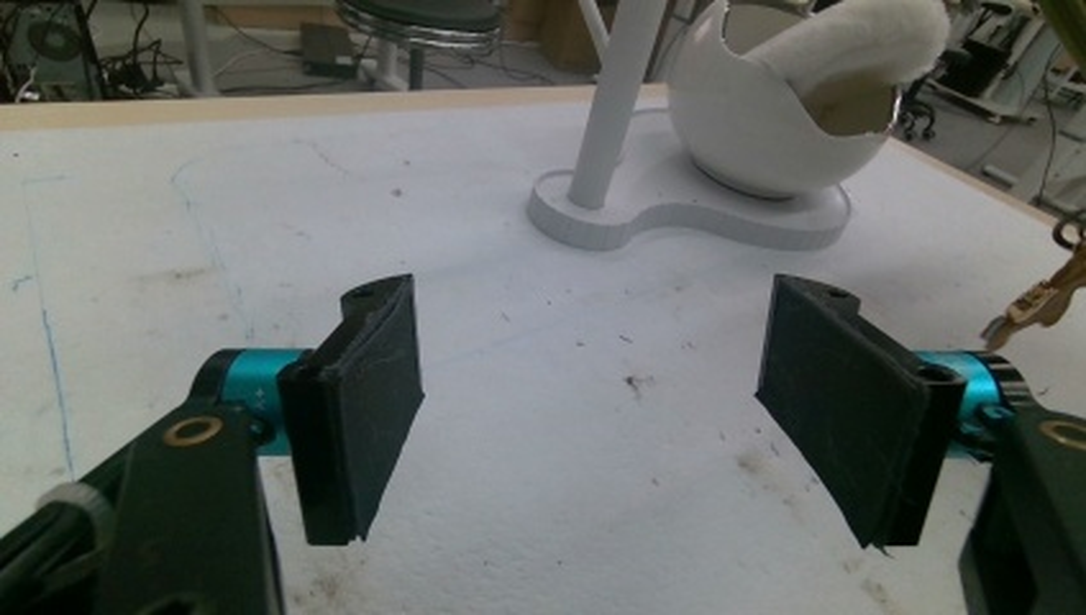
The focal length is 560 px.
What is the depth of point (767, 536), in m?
0.18
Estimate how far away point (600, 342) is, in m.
0.23
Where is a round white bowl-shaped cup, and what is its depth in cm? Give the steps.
Position in the image: (751, 134)
Endpoints: (684, 41), (854, 173)
Apparent span = sqrt((854 - 684)^2 + (173 - 41)^2) = 215 px
Real span: about 12.3 cm
Distance = focal length * real span / apparent span = 560 * 12.3 / 215 = 32.0 cm
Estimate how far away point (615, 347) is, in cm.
23.1
